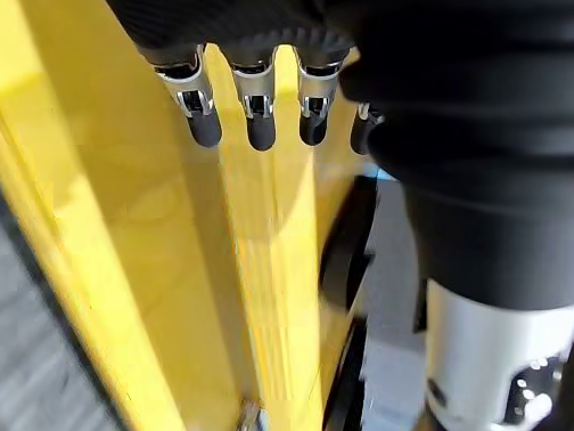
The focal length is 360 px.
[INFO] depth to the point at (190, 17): 84 millimeters
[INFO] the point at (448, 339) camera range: 76 millimeters
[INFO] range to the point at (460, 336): 74 millimeters
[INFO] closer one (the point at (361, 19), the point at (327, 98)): the point at (361, 19)
